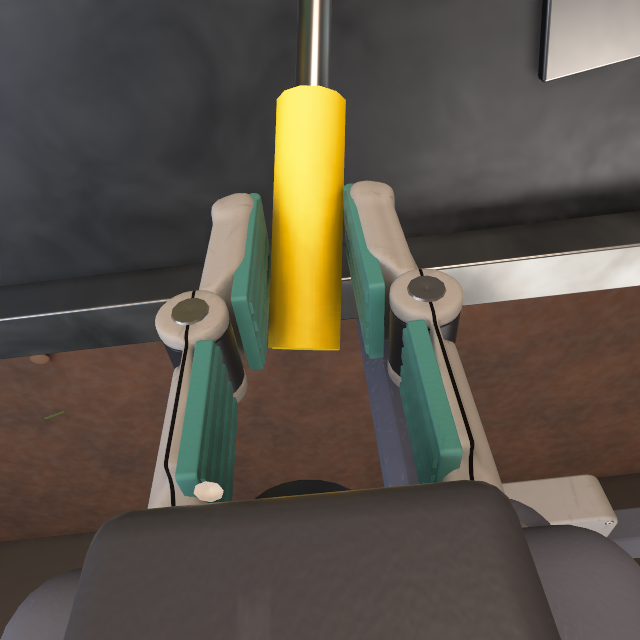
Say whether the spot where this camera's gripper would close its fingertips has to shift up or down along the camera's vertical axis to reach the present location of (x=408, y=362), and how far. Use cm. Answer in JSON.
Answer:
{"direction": "down", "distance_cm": 2.6}

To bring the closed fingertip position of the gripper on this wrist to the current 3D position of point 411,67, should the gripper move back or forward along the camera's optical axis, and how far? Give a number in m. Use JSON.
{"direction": "forward", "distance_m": 0.113}

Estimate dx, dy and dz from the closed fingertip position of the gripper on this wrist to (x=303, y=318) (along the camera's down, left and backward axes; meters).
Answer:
(0.017, 0.001, 0.007)

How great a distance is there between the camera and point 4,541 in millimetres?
2470

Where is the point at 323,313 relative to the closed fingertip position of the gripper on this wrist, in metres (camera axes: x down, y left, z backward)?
(0.016, -0.004, 0.005)

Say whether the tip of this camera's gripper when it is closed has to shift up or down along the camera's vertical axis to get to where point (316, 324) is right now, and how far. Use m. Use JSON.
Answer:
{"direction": "down", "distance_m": 0.019}

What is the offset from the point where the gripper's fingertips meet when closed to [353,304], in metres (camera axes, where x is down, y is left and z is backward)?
(0.008, -0.024, -0.177)

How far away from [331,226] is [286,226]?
12 mm

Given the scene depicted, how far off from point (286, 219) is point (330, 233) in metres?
0.012

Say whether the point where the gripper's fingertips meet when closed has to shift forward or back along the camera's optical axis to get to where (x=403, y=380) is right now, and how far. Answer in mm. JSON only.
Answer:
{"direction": "back", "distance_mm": 30}

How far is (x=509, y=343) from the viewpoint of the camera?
169.0cm

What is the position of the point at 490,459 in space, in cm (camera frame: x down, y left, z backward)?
(2.3, -2.9, -8.4)

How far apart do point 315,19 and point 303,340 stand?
9.1cm

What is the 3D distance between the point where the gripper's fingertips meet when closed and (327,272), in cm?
0.8

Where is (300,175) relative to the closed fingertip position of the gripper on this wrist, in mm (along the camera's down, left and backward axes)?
(-21, 2, 3)

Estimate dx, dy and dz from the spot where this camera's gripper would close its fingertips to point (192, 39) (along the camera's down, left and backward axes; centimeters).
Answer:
(-11.3, 5.6, -9.8)

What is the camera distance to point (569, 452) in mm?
2228

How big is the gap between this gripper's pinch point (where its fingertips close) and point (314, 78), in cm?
5.0

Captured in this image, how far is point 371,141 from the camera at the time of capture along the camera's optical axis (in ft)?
0.899

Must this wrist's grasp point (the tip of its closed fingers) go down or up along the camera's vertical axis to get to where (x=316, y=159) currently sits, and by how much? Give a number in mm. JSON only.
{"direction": "up", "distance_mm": 25}
